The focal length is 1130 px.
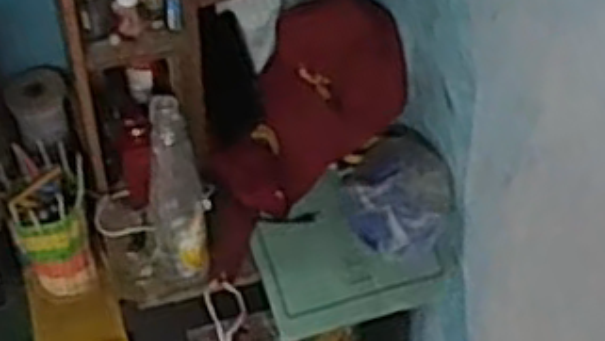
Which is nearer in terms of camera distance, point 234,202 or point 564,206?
point 564,206

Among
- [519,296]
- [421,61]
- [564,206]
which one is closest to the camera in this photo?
[564,206]

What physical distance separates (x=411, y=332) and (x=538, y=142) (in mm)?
586

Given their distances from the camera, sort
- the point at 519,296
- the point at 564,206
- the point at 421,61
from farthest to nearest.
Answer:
the point at 421,61, the point at 519,296, the point at 564,206

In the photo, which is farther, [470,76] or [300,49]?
[300,49]

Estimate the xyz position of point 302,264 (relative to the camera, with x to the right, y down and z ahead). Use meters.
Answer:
(0.000, 0.114, 1.388)

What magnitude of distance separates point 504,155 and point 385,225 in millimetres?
211

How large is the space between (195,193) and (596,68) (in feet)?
1.677

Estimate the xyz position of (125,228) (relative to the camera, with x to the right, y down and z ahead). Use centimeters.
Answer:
(-22.7, 7.5, 145.4)

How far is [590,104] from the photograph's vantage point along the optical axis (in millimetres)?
978

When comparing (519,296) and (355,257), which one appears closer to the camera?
(519,296)

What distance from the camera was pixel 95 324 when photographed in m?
1.426

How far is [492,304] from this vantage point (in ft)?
4.345

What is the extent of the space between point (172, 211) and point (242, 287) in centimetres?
16.9

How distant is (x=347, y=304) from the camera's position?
54.93 inches

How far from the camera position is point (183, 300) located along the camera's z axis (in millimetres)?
1378

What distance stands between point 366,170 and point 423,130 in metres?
0.093

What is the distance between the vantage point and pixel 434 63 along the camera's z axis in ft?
4.344

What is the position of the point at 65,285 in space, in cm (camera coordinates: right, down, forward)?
(-29.7, 14.4, 142.2)

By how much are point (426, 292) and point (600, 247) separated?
1.399 ft

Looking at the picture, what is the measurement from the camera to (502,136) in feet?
3.886

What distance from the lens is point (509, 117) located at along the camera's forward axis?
1161mm

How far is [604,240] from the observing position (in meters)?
1.017
